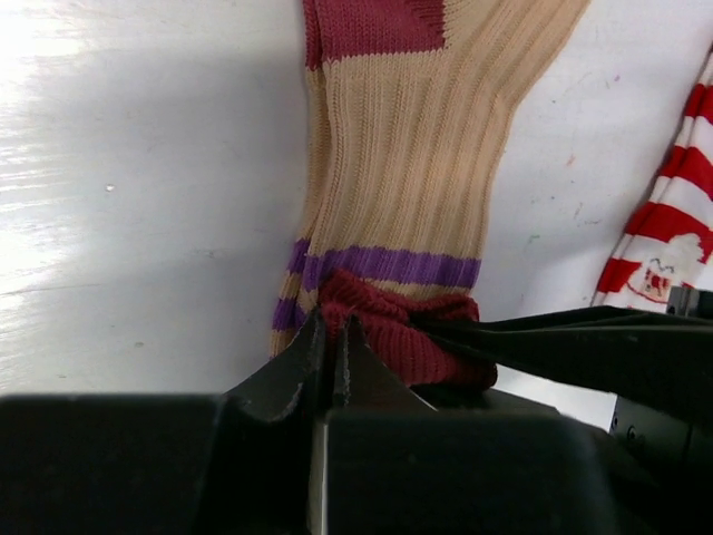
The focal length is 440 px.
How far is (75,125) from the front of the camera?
0.109 m

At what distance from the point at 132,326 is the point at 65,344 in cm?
1.8

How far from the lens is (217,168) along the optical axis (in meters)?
0.129

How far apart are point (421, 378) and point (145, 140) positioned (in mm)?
115

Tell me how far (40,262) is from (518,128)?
173 millimetres

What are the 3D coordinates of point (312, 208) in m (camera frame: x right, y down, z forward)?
(-0.014, -0.020, 0.144)

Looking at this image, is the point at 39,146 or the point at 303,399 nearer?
the point at 303,399

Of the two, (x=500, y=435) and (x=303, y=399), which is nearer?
(x=500, y=435)

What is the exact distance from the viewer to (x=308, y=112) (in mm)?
136

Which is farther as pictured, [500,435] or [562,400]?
[562,400]

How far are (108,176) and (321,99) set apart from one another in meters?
0.065

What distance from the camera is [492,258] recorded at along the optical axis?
19.7cm

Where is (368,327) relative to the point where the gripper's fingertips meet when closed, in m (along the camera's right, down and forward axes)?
(0.010, 0.002, 0.001)

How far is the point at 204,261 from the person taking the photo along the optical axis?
5.39 inches

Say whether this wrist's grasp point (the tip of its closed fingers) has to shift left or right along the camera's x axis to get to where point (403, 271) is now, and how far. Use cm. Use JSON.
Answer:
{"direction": "right", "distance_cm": 2.4}

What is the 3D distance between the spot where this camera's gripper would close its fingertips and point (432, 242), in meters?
0.048

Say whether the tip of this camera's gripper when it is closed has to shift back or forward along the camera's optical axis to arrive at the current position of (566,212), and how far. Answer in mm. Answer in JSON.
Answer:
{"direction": "forward", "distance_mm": 62}

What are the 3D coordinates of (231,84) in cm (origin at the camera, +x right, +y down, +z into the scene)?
(-3.5, -5.3, 12.3)

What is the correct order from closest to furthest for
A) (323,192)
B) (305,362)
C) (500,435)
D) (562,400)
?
(500,435), (305,362), (323,192), (562,400)

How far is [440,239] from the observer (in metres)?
0.167

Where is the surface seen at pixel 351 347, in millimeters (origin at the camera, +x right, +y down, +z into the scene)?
(-1, 19, 108)

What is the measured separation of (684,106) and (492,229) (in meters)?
0.138

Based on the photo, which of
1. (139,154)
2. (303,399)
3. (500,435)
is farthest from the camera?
(139,154)

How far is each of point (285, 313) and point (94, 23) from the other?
0.096m

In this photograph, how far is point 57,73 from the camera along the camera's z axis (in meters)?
0.104

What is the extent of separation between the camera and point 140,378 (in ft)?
0.458

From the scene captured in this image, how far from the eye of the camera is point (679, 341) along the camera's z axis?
0.292 ft
